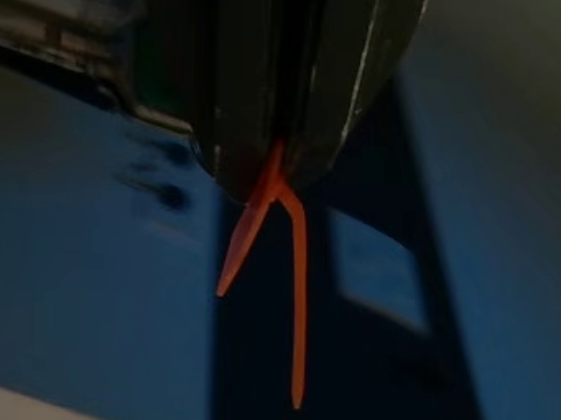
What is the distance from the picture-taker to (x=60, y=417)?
324mm

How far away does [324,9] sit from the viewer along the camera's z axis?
7.3 cm

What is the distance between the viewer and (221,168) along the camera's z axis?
0.304ft

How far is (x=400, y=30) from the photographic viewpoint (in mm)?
77

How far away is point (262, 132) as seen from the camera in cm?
8.6

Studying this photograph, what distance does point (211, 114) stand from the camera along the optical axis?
8.4 centimetres

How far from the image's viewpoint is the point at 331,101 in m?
0.081
